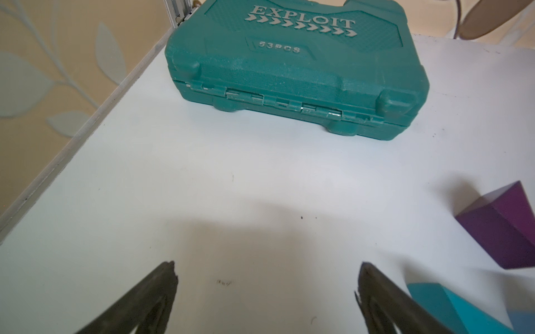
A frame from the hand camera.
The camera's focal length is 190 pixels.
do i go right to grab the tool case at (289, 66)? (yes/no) yes
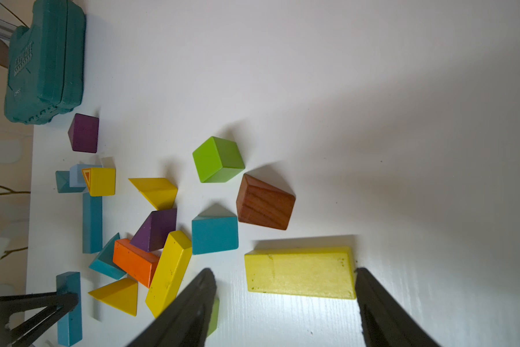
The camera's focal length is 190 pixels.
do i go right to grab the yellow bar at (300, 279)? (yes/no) yes
